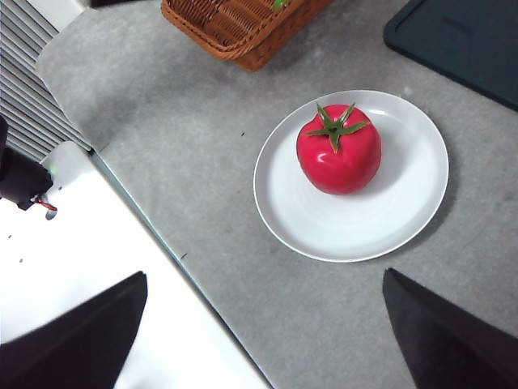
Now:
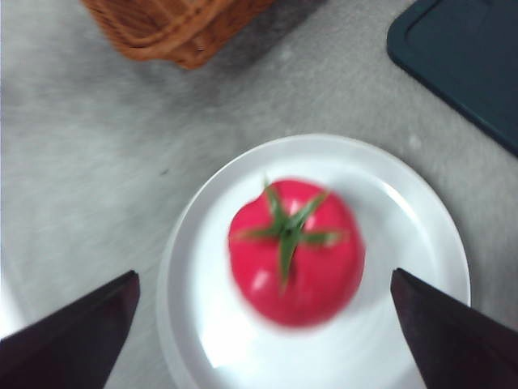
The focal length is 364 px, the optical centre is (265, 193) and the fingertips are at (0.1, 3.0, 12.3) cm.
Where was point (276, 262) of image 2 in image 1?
[329, 145]
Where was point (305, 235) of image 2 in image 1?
[344, 128]
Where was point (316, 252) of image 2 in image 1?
[351, 136]
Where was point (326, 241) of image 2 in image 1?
[357, 127]
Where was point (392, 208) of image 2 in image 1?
[398, 129]
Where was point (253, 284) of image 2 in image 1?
[318, 160]
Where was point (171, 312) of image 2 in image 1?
[262, 204]
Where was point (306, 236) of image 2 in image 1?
[345, 129]
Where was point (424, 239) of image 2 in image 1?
[420, 142]
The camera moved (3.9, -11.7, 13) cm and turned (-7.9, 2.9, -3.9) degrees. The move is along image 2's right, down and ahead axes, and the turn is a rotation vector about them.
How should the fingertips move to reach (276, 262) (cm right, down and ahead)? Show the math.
Same point in image 1: (329, 145)
Lens distortion: small
Corrected for the turn = (329, 145) rotated by (7.9, -2.9, 3.9) degrees = (317, 97)
Shift in y = 97 - 262 = -165 px
Pixels from centre = 97 - 193 = -96 px
Depth = (focal length * move down - pixels from centre * move ahead) / shift = (364 * (-11.7) - (-96) * 13) / (-165) = (-4258.8 - (-1248)) / (-165) = -3010.8 / (-165) = 18.2 cm
Right of the camera = (x - centre x) * depth / focal length = (276 - 265) * 18.2 / 364 = 0.5 cm
Down from the camera = (y - centre y) * depth / focal length = (262 - 193) * 18.2 / 364 = 3.4 cm
From the fingertips = (right, down, depth) - fingertips = (0.5, 3.4, 18.2) - (0.1, 3.0, 12.3) = (0.4, 0.4, 5.9) cm
Between the fingers? no
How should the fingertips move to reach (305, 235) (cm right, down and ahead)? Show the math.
Same point in image 1: (344, 128)
Lens distortion: small
Corrected for the turn = (344, 128) rotated by (7.9, -2.9, 3.9) degrees = (333, 81)
Shift in y = 81 - 235 = -154 px
Pixels from centre = 81 - 193 = -112 px
Depth = (focal length * move down - pixels from centre * move ahead) / shift = (364 * (-11.7) - (-112) * 13) / (-154) = (-4258.8 - (-1456)) / (-154) = -2802.8 / (-154) = 18.2 cm
Right of the camera = (x - centre x) * depth / focal length = (305 - 265) * 18.2 / 364 = 2.0 cm
Down from the camera = (y - centre y) * depth / focal length = (235 - 193) * 18.2 / 364 = 2.1 cm
From the fingertips = (right, down, depth) - fingertips = (2.0, 2.1, 18.2) - (0.1, 3.0, 12.3) = (1.9, -0.9, 5.9) cm
Between the fingers? no
